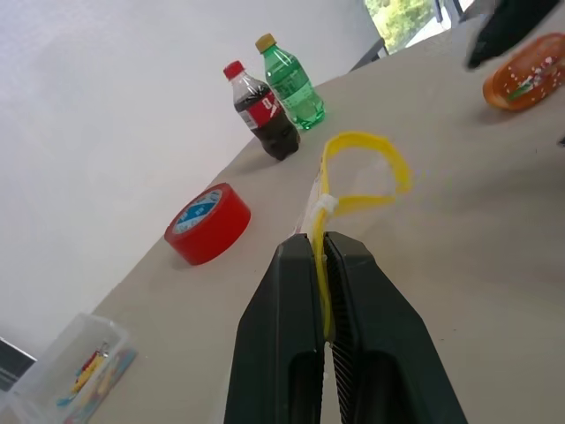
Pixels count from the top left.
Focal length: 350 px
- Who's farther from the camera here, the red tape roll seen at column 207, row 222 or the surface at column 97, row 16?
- the surface at column 97, row 16
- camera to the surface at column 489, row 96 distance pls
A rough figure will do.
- approx. 0.31 m
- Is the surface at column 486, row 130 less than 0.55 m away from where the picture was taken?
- yes
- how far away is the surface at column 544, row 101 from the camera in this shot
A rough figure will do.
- approx. 0.29 m
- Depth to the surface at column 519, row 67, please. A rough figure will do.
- approx. 0.29 m
